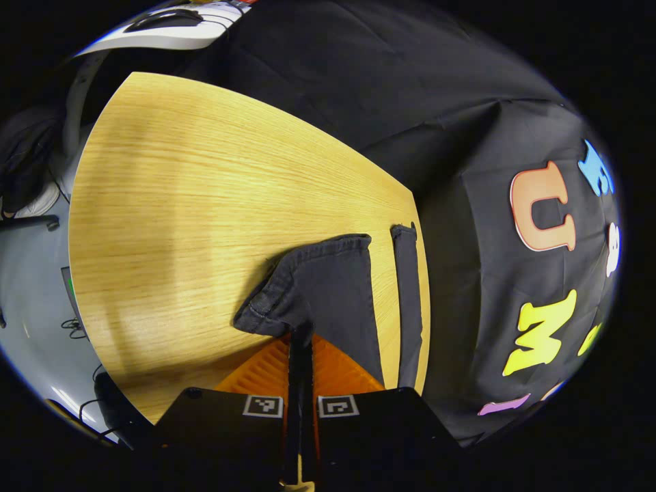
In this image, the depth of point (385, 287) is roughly 33 centimetres.
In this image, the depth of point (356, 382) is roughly 9 centimetres.
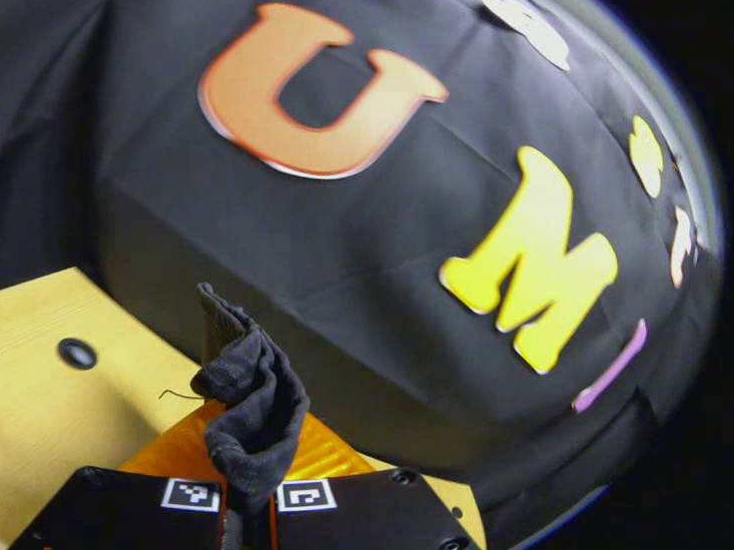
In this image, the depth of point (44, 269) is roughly 36 centimetres.
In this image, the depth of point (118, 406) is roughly 28 centimetres.
